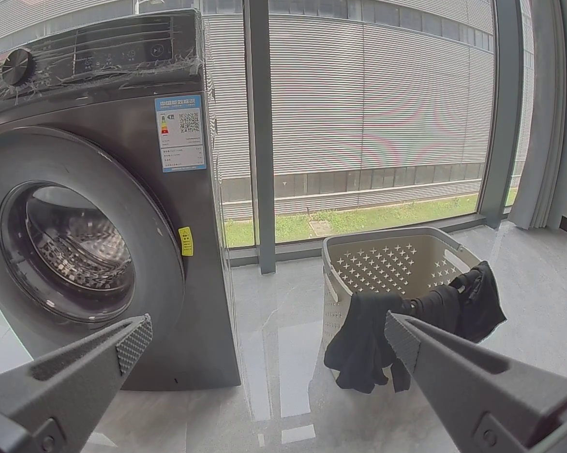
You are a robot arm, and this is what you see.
### Does the spot at 105,286 appear deeper in the image than the spot at 385,238? Yes or no?
no

### Does the spot at 362,43 appear deeper in the image than the spot at 183,306? Yes or no?
yes

### Does the spot at 289,245 appear deeper in the image than the spot at 191,330? Yes or no?
yes

### What's the distance from my viewpoint to the spot at 366,372?
44.8cm

